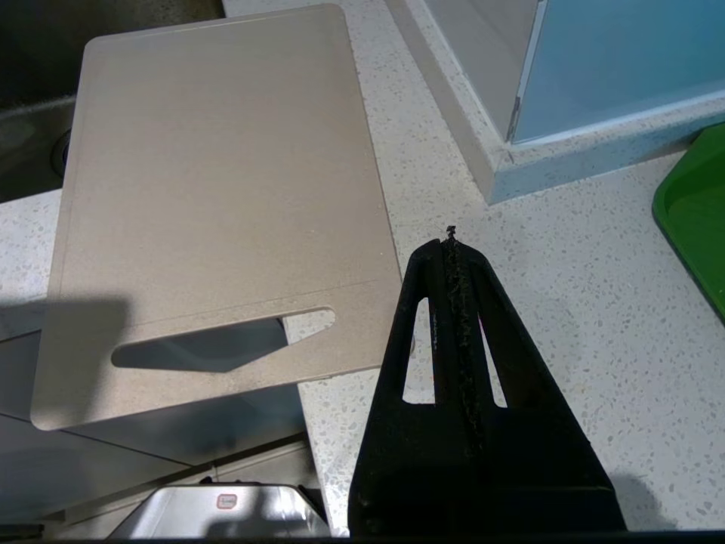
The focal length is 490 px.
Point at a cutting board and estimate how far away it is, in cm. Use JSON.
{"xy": [218, 188], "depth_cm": 38.9}
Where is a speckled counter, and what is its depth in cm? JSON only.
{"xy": [581, 316], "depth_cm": 33.6}
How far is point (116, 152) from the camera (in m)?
0.41
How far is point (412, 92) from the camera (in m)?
0.43
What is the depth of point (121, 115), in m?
0.42
